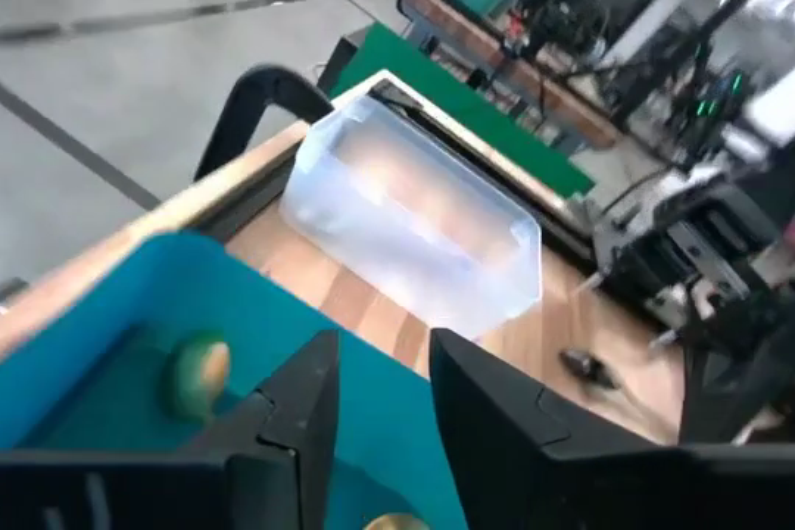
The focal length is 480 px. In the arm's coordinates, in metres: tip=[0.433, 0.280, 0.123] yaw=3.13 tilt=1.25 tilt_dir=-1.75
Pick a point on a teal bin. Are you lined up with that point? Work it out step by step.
Teal bin: pixel (65, 398)
Spot straight below the gripper: below the image
Error right in the image ≈ -0.072 m
Error up in the image ≈ 0.034 m
Image right, in the arm's axes = (cos(yaw), sin(yaw)) = (cos(3.13), sin(3.13)) = (-1.000, 0.012)
Image up, in the arm's axes = (-sin(yaw), cos(yaw)) = (-0.012, -1.000)
Move = error right × image right + error up × image up = -0.072 × (-1.000, 0.012) + 0.034 × (-0.012, -1.000) = (0.072, -0.035) m
Target = tip + move = (0.433, 0.280) + (0.072, -0.035) = (0.505, 0.245) m
Length of the move = √(0.072² + (-0.035)²) = 0.080 m
Lined up (within 0.02 m)? 0.080 ≥ 0.02, so no
